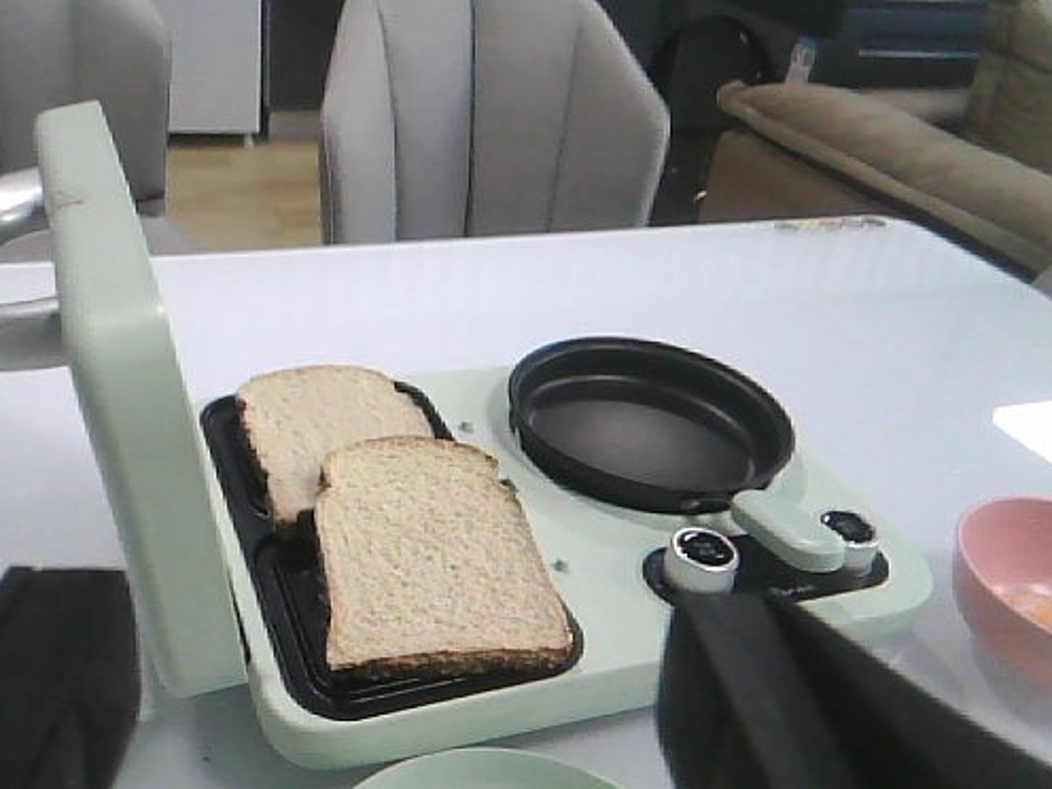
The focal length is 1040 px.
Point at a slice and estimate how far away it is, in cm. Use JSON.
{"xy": [440, 590], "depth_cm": 46.3}
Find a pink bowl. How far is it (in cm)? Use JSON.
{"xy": [1017, 569], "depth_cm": 59.5}
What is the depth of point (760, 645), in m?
0.10
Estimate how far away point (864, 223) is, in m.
1.12
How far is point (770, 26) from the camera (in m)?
2.07
